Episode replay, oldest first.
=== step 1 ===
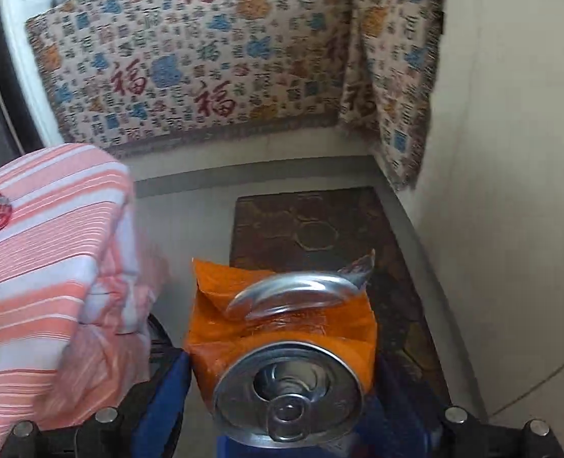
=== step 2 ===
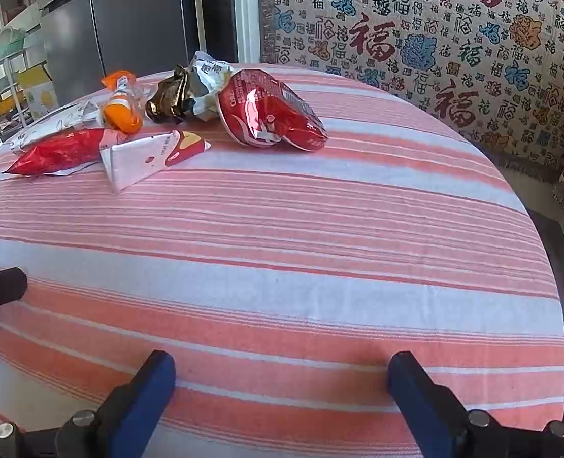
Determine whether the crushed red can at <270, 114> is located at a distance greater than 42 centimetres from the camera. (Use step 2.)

no

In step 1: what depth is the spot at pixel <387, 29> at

59.3 centimetres

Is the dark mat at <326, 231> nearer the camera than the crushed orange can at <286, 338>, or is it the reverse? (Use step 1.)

the crushed orange can

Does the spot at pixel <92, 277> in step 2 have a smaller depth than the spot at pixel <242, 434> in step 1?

no

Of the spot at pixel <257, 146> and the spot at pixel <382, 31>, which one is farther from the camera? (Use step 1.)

the spot at pixel <257, 146>

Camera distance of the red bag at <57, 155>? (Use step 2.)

22.0 centimetres

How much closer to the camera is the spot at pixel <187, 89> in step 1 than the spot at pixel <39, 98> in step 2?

38.2 centimetres

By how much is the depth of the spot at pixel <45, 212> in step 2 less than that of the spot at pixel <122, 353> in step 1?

11.5 centimetres

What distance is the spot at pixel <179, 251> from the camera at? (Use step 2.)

16.3 centimetres

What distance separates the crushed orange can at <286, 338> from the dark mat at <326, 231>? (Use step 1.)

85.6 centimetres

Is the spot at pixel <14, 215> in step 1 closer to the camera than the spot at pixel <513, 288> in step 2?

no

